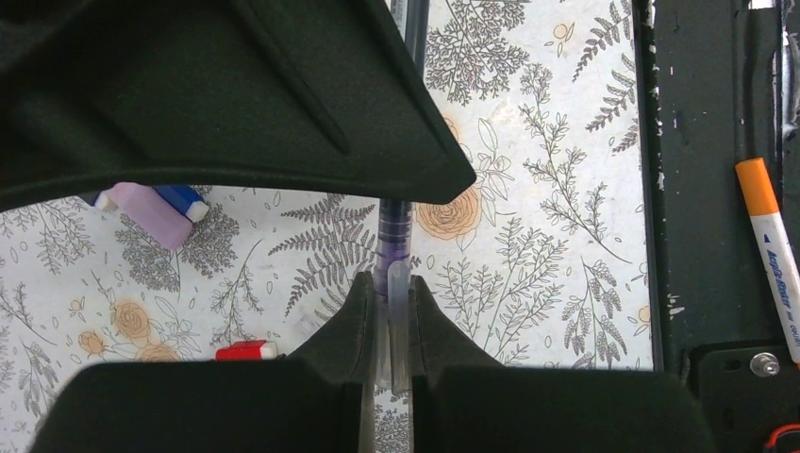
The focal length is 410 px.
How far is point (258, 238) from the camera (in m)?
0.27
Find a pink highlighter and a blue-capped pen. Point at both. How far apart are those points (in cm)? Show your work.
Pink highlighter: pixel (140, 202), depth ≈ 25.2 cm
Blue-capped pen: pixel (178, 195), depth ≈ 25.4 cm
Difference in the image plane ≈ 2.3 cm
Depth difference = 25.4 - 25.2 = 0.2 cm
Distance = sqrt(difference in the image plane^2 + depth difference^2) = sqrt(2.3^2 + 0.2^2) = 2.3 cm
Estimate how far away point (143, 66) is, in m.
0.07
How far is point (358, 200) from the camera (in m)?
0.25
